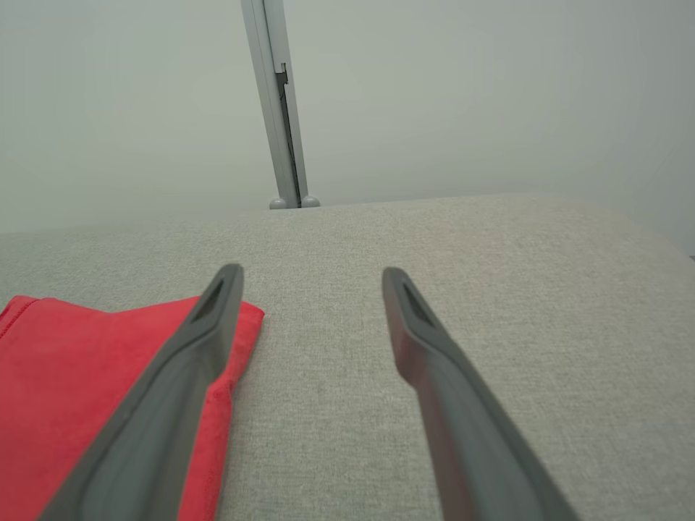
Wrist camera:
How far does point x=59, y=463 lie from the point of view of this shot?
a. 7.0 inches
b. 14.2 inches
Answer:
a
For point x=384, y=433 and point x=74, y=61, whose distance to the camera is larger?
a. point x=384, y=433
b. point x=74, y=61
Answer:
b
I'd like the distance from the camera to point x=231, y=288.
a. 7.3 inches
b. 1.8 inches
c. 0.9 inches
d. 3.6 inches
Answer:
d
